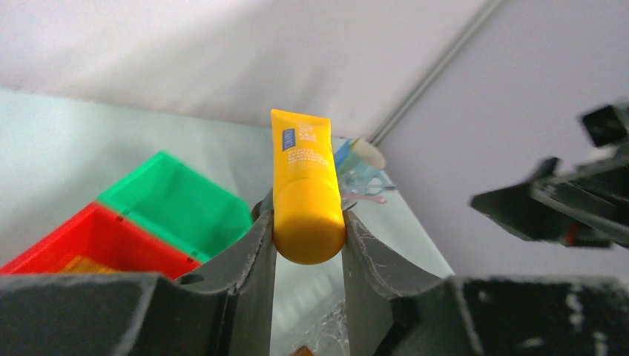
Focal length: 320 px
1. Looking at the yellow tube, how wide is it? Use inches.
Around 1.1 inches.
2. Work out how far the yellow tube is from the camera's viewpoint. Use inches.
Around 4.9 inches.
